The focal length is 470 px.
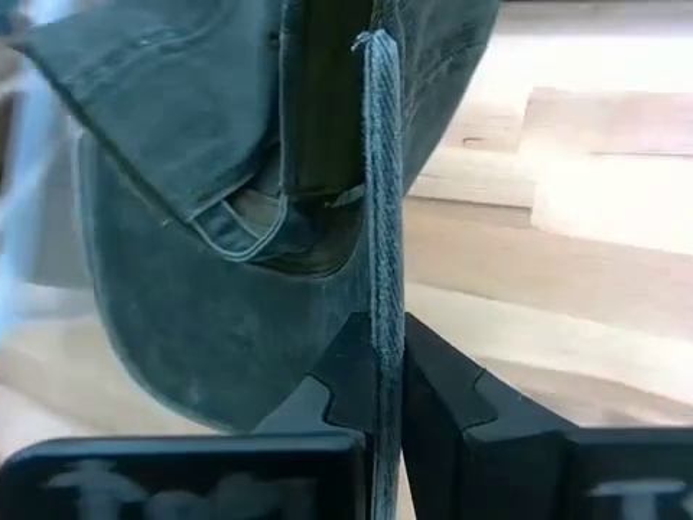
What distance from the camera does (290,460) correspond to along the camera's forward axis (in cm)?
3.4

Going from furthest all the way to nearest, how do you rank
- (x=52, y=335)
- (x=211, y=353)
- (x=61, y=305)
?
(x=52, y=335)
(x=61, y=305)
(x=211, y=353)

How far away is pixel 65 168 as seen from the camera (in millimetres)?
237

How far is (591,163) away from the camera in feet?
0.86

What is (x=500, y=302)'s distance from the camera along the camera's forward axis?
273 mm

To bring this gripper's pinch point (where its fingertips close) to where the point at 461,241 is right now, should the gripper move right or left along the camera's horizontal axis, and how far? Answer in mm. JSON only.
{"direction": "right", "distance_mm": 60}

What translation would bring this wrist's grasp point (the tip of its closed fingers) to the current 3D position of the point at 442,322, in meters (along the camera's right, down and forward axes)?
(0.048, 0.020, 0.175)

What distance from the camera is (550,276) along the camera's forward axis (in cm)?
26.5

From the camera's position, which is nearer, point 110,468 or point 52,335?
point 110,468

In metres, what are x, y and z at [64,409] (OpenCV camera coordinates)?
(-0.238, 0.126, 0.394)

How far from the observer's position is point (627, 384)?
244 mm

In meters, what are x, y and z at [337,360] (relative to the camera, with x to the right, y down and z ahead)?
(-0.002, 0.017, 0.080)

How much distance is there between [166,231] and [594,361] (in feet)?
0.73

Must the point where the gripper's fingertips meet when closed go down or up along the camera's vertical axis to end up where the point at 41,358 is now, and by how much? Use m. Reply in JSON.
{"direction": "down", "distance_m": 0.070}

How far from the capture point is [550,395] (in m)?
0.26

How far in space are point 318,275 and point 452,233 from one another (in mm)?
142

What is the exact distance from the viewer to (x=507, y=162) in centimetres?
28.1

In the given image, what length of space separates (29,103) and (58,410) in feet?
0.93

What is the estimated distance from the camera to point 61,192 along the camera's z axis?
0.24 metres

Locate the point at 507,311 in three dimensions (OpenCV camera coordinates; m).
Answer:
(0.093, 0.030, 0.271)

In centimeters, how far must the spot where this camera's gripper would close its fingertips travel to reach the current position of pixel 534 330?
18.4

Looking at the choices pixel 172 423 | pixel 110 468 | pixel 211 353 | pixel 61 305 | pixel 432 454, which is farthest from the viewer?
pixel 172 423

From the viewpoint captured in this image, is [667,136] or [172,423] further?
[172,423]

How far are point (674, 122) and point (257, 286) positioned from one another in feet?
0.78

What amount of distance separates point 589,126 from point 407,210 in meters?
0.12

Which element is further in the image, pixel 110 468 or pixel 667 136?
pixel 667 136
